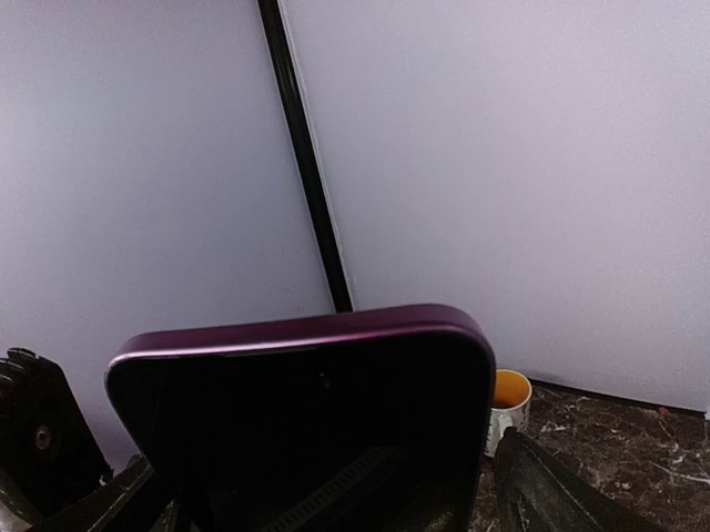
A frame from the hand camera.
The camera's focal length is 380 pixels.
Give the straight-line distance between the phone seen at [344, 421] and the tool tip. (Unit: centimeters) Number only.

4.0

